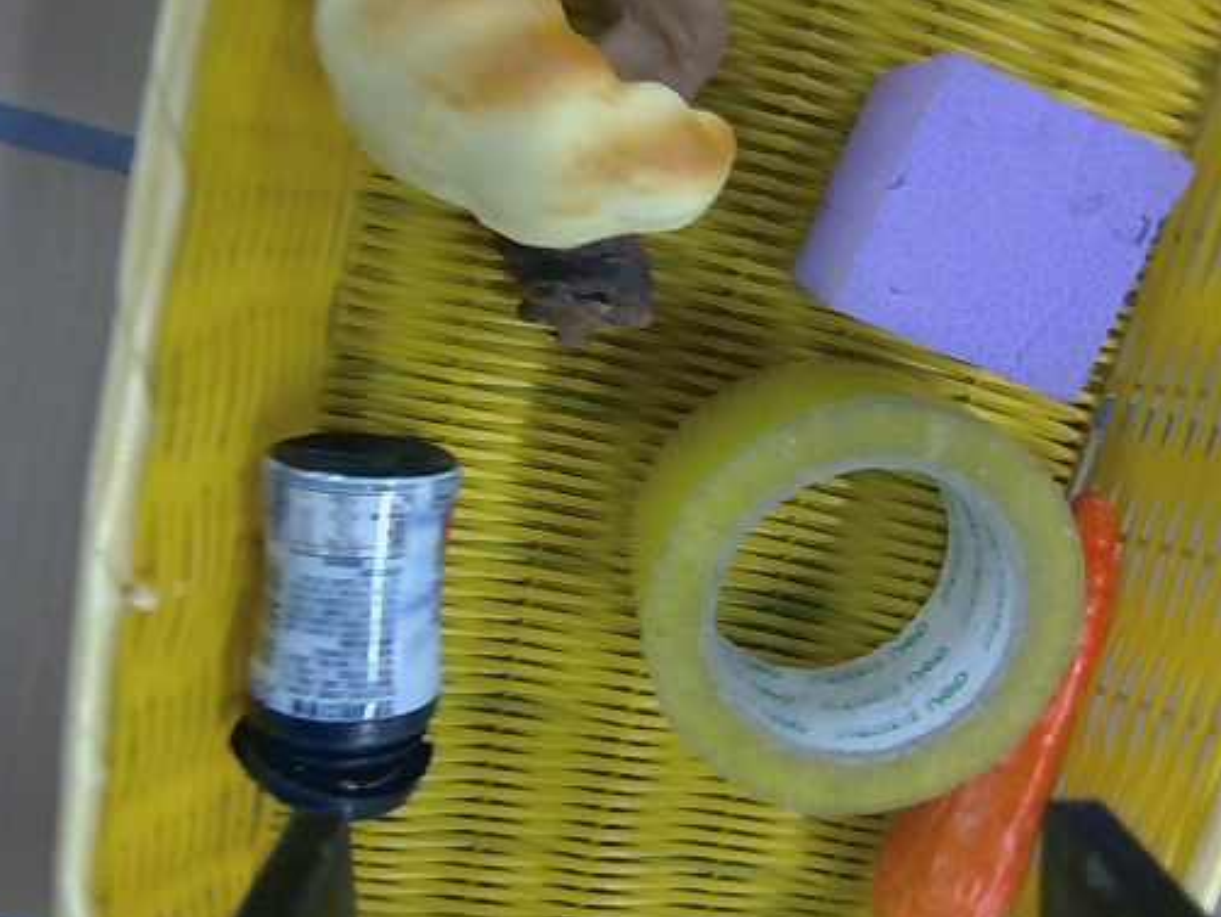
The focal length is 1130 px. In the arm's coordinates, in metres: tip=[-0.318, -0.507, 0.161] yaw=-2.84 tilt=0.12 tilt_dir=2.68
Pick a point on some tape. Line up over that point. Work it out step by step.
Tape: at (874, 733)
Spot straight below the gripper: (595, 513)
Offset right in the picture: about 0.068 m
Offset up in the picture: about -0.051 m
Picture right, in the arm's axes = (cos(yaw), sin(yaw)) = (cos(-2.84), sin(-2.84)) = (-0.955, -0.297)
Picture up, in the arm's axes = (-sin(yaw), cos(yaw)) = (0.297, -0.955)
Move = offset right * picture right + offset up * picture up = 0.068 * (-0.955, -0.297) + (-0.051) * (0.297, -0.955) = (-0.080, 0.029) m
Target = tip + move = (-0.318, -0.507) + (-0.080, 0.029) = (-0.398, -0.478) m
Distance to move = sqrt((-0.080)^2 + 0.029^2) = 0.085 m
Already lined up (within 0.02 m)? 0.085 >= 0.02, so no
